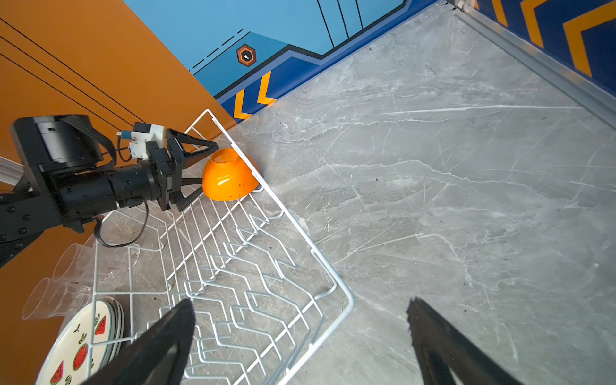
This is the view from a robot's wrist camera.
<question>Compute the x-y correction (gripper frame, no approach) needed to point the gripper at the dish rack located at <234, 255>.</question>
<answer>Left: 12 centimetres, down: 19 centimetres.</answer>
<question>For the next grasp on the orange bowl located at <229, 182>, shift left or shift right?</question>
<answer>Left.</answer>
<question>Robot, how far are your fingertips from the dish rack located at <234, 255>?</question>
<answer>About 33 centimetres.</answer>
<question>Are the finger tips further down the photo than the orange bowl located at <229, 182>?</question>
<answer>Yes.</answer>
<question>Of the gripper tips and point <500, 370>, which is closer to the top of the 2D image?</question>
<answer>The gripper tips.</answer>
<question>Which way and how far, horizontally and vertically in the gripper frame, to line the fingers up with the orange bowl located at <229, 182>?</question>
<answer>Left: 13 centimetres, down: 9 centimetres.</answer>
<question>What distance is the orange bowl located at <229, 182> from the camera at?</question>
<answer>About 42 centimetres.</answer>
